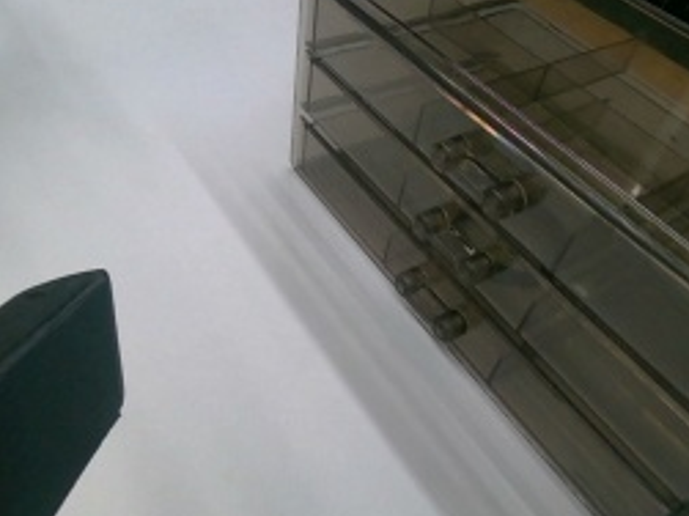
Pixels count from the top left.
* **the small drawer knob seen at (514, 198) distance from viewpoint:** 182 mm
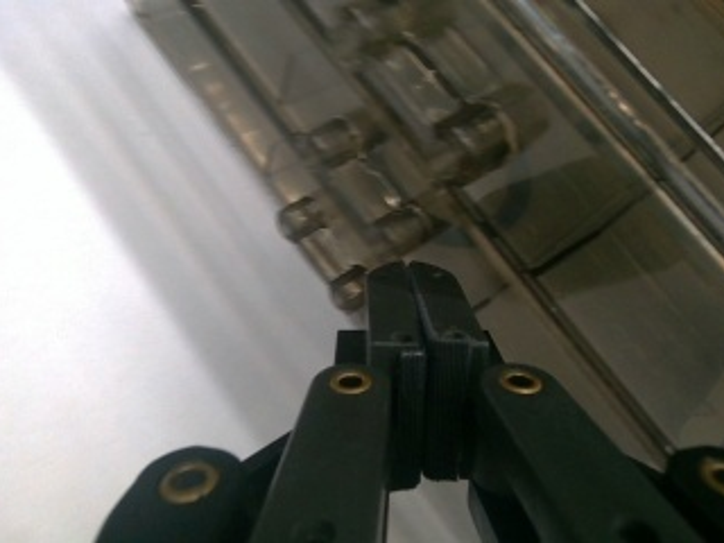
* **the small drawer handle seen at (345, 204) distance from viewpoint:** 110 mm
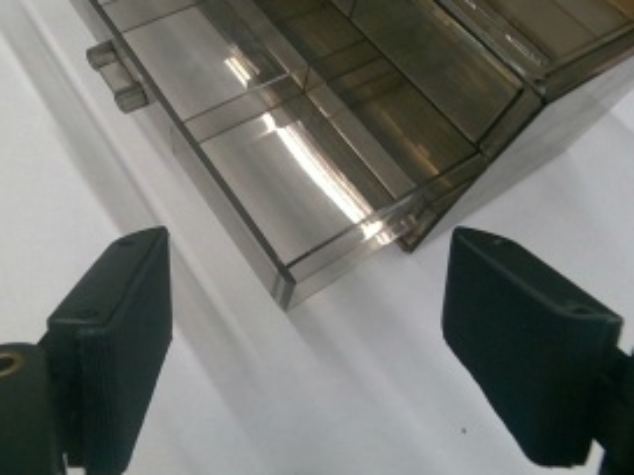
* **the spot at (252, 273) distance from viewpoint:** 217 mm
